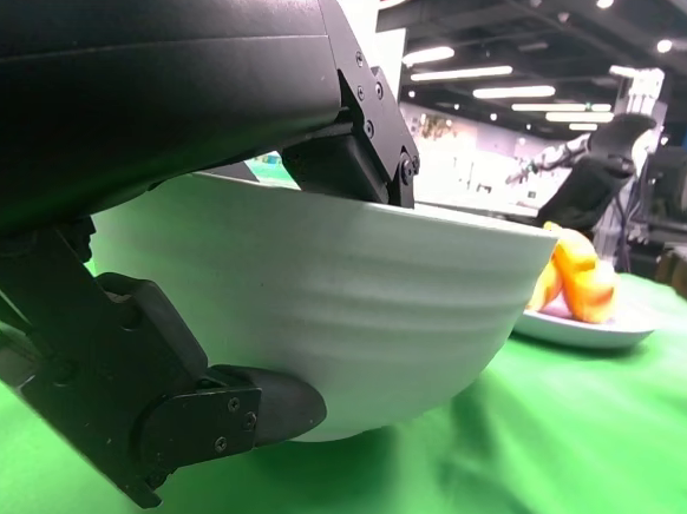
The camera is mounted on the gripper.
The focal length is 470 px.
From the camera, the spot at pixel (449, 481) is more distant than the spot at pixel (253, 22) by one hundred thirty-one millimetres.
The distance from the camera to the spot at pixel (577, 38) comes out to four thousand four hundred eight millimetres.
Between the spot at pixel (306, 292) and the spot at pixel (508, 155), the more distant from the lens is the spot at pixel (508, 155).
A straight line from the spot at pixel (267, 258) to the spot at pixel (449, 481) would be one hundred forty-nine millimetres long.
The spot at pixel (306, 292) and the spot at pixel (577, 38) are five thousand three hundred twenty-eight millimetres apart.
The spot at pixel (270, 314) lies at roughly ninety-eight millimetres from the camera.
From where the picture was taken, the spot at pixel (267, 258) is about ninety-three millimetres away.
